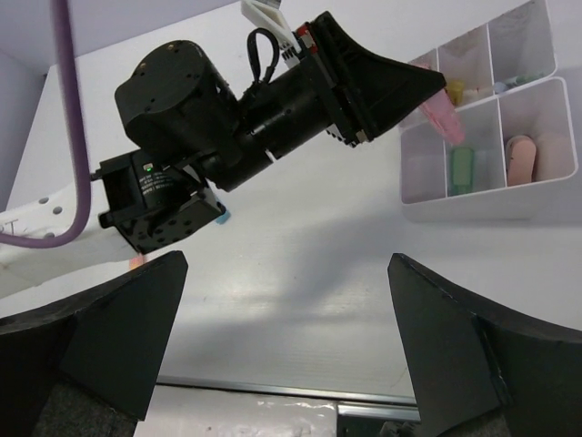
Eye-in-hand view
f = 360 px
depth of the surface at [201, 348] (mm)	501
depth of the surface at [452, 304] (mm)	91
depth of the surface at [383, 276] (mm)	443
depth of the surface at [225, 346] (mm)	489
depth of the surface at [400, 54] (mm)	535
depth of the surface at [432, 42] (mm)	522
